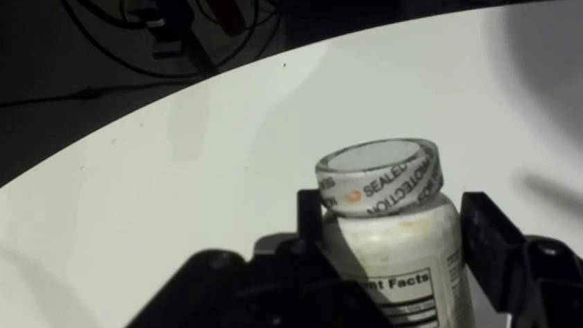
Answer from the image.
Which has the larger distance to the camera, pixel (63, 208) or pixel (403, 291)?
a: pixel (403, 291)
b: pixel (63, 208)
b: pixel (63, 208)
Can you tell how far pixel (25, 214) is from the camera?
a: 6.7 centimetres
b: 31.3 centimetres
c: 14.4 centimetres
b: 31.3 centimetres
Pick the farther one: pixel (497, 255) or pixel (139, 304).
a: pixel (497, 255)
b: pixel (139, 304)
b: pixel (139, 304)
How far do you reckon pixel (555, 90) is from pixel (530, 48)?
a: 2.9 centimetres
b: 6.1 centimetres
a: 2.9 centimetres
What's the distance from my viewpoint to pixel (530, 48)?
a: 25.9 centimetres
b: 51.3 centimetres
a: 25.9 centimetres
